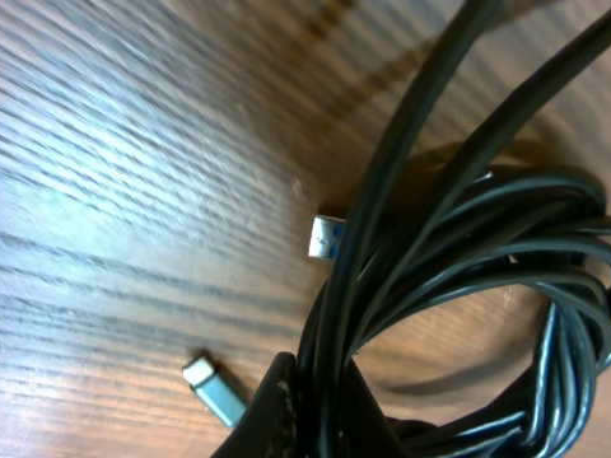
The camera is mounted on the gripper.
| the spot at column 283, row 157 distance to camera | 92mm |
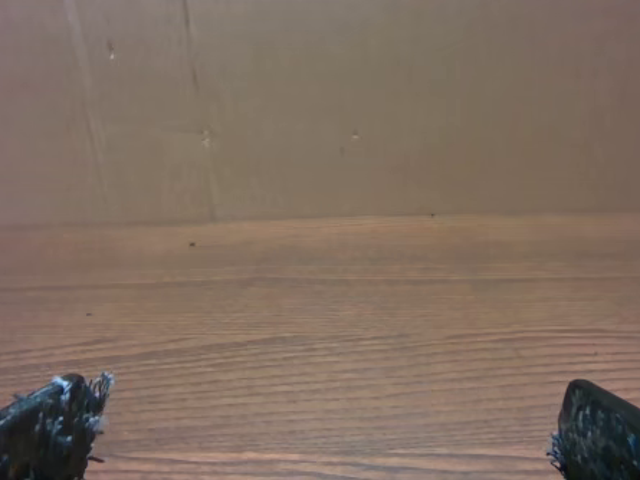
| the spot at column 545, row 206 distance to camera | 628mm |
